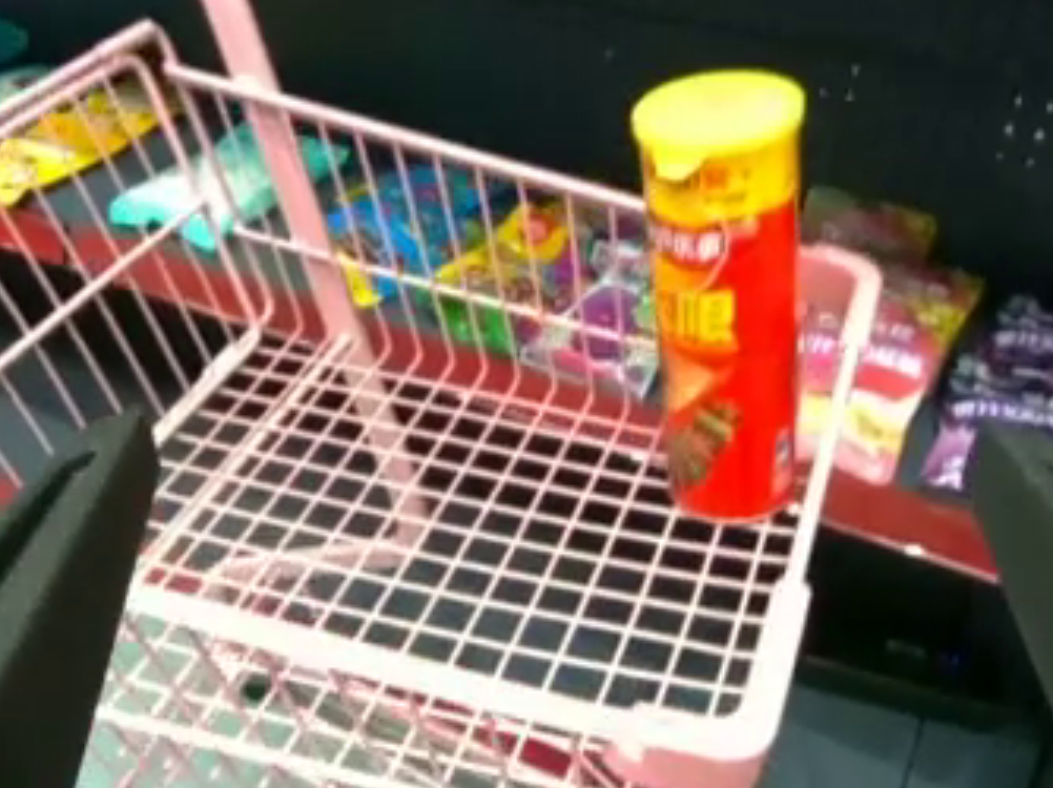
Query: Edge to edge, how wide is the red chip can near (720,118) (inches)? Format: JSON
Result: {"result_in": 2.5}
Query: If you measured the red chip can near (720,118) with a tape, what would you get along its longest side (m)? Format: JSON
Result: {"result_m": 0.214}
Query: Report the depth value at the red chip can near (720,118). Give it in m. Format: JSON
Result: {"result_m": 0.424}
